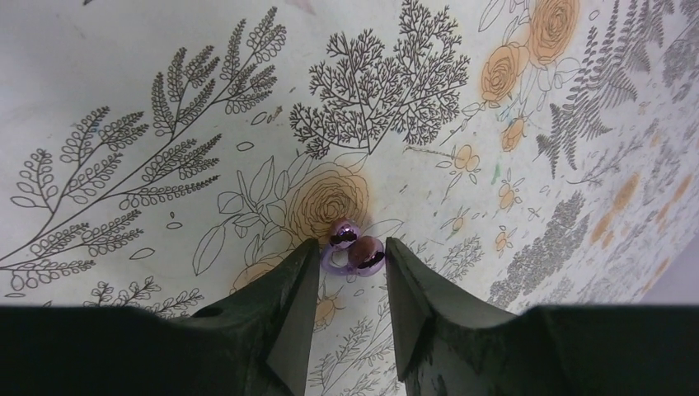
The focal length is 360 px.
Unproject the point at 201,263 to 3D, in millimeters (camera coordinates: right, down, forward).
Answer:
(-54, 22, 127)

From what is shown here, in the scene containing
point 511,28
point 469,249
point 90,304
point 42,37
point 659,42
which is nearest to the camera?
point 42,37

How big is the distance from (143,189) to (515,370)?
0.354 feet

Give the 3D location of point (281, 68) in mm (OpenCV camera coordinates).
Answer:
(-23, -42, 114)

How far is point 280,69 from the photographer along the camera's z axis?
114 mm

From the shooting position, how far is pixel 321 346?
18.3 centimetres

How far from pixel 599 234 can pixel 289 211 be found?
0.333 meters

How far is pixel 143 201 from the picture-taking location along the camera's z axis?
10.8 centimetres

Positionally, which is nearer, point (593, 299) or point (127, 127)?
point (127, 127)

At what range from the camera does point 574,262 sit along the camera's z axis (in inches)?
13.32

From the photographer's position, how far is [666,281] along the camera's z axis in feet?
1.965

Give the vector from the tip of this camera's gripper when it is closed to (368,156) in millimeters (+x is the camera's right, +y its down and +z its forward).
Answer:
(7, -37, -2)

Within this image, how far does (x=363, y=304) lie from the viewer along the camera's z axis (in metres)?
0.187

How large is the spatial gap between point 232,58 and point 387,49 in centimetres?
5.7

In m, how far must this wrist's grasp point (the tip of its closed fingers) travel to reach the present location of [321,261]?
0.017

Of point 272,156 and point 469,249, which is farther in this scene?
point 469,249

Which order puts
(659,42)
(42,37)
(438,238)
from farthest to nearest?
(659,42), (438,238), (42,37)

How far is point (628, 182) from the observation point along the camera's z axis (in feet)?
1.074

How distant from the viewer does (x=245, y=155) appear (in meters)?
0.119

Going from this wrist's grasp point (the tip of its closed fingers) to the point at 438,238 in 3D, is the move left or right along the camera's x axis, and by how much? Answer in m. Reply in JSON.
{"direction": "right", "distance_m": 0.049}

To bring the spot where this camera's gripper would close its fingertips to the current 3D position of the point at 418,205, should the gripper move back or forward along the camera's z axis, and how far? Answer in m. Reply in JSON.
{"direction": "forward", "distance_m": 0.028}

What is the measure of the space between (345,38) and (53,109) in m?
0.086

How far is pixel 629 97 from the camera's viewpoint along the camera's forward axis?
25.4cm

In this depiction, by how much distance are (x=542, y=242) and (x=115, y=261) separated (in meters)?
0.278

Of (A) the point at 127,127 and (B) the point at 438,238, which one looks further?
(B) the point at 438,238

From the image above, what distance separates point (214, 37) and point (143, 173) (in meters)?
0.045

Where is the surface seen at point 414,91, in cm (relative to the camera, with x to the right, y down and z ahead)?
(2.5, -4.5, 14.7)
